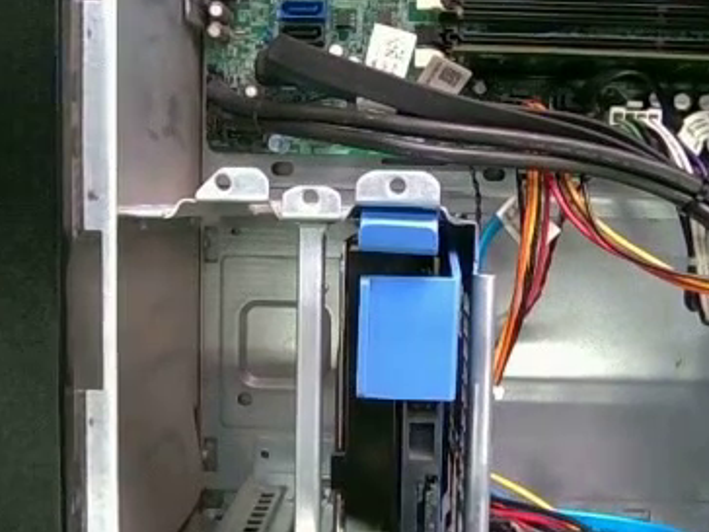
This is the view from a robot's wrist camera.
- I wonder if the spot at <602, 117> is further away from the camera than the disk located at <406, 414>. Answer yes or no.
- yes
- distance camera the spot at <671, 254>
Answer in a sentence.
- From where the picture was taken, the spot at <671, 254> is about 12.1 inches away.
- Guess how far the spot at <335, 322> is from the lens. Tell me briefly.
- The scene depth at the spot at <335, 322> is 6.6 inches.
